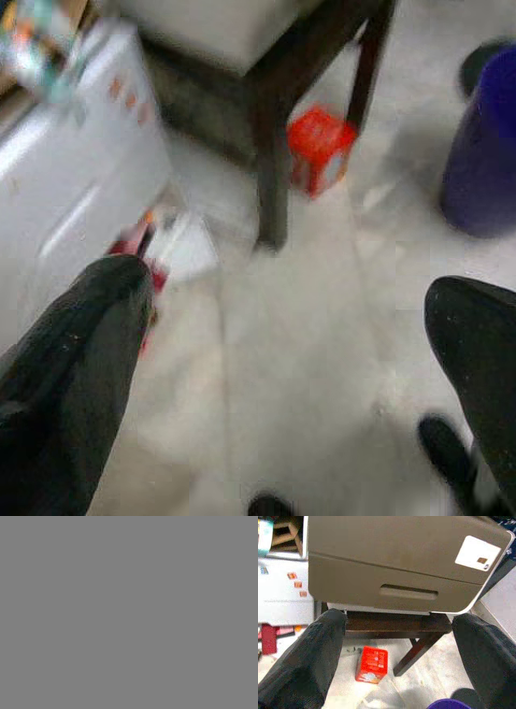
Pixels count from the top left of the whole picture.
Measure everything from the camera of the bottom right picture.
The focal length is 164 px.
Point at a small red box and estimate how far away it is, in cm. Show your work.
Location: (372, 664)
Edge pixels: (369, 682), (376, 648)
Size in pixels = sqrt((376 - 369)^2 + (682 - 648)^2) = 35 px
True size ≈ 15.7 cm
Distance from the camera = focal length * true size / size in pixels = 164 * 15.7 / 35 = 73.6 cm
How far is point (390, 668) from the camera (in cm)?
81.5
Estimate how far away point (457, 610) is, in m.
0.367
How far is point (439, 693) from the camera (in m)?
0.833
